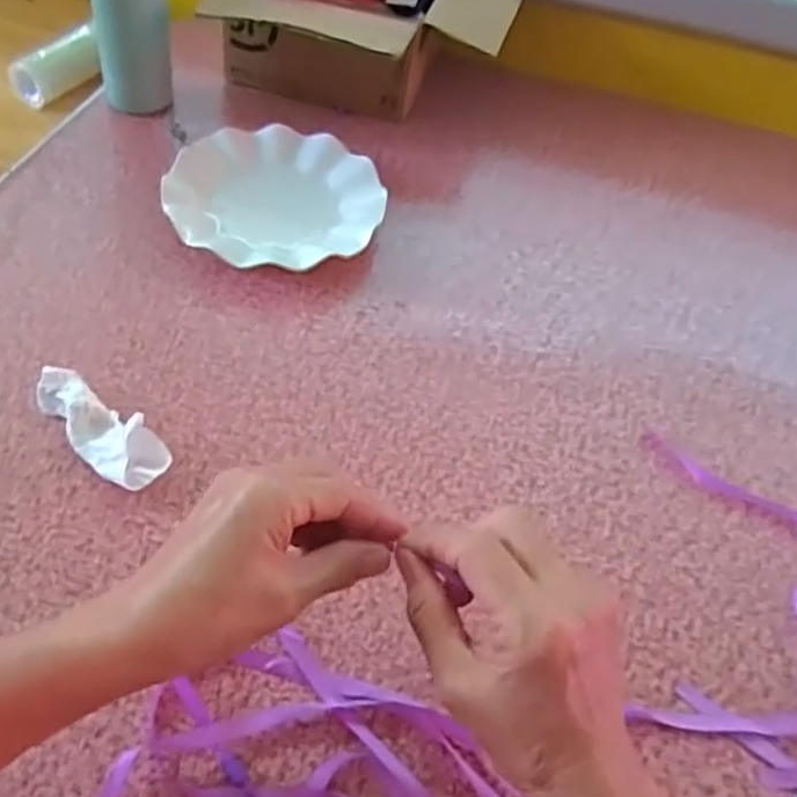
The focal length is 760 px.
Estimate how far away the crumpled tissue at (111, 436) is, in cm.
48.8
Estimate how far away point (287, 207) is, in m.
0.637
